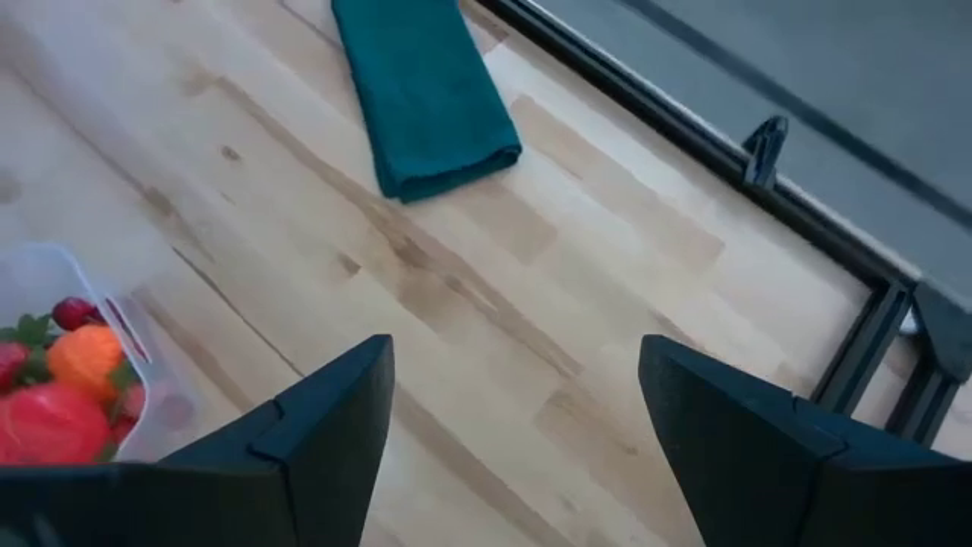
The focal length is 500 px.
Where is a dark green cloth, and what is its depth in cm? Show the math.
Location: (444, 137)
Endpoints: (361, 104), (486, 71)
Apparent size = √((486 − 361)² + (104 − 71)²) = 129 px
Real size ≈ 11.6 cm
Depth = focal length × real size / apparent size = 500 × 11.6 / 129 = 45.0 cm
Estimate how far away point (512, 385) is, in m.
0.36
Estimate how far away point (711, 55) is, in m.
1.60
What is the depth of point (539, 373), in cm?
36.7
